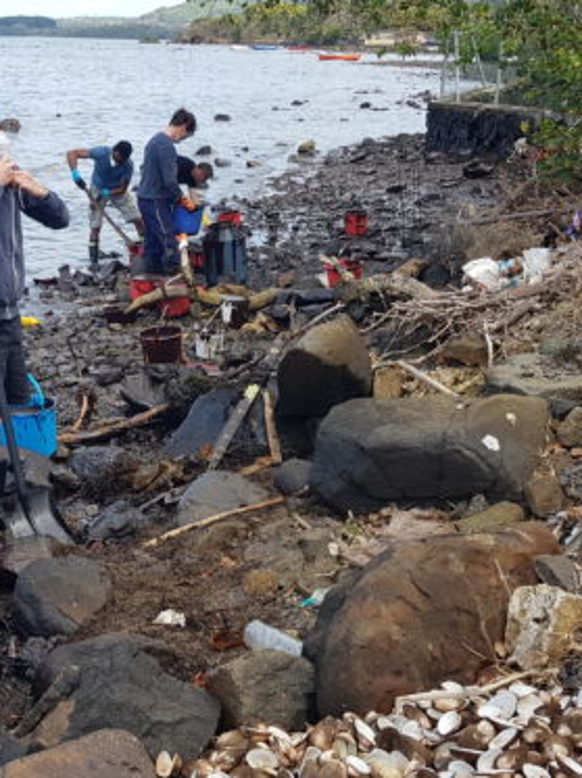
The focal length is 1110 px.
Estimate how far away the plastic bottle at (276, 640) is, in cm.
404.7
